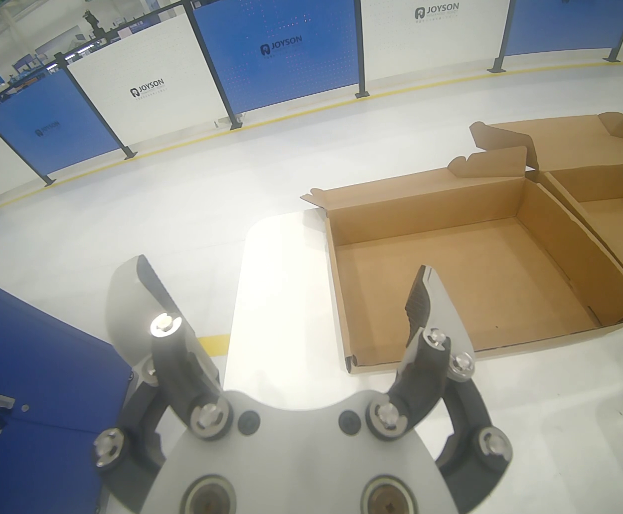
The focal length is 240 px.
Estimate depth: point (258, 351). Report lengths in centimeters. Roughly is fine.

Estimated at 33 centimeters.

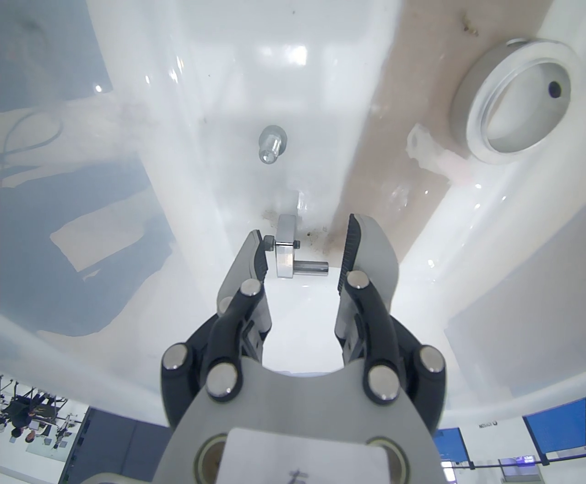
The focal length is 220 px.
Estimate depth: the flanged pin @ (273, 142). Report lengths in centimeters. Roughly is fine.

Estimated at 9 centimeters.

